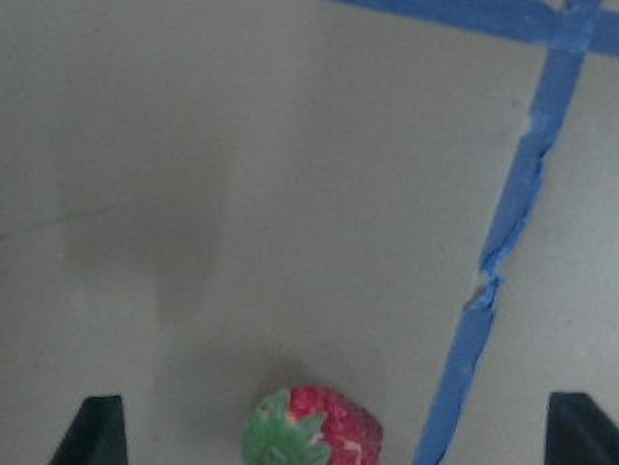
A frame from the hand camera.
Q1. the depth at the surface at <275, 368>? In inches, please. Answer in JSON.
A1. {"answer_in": 7.6}

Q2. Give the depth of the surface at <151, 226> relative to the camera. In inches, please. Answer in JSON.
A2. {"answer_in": 6.7}

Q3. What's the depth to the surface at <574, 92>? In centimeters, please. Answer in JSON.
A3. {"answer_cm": 18.7}

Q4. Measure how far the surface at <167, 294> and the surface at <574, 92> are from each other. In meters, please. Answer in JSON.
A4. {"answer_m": 0.110}

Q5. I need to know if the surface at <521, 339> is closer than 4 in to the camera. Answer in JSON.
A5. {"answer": false}

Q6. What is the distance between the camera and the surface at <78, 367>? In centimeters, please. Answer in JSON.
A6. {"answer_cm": 17.9}

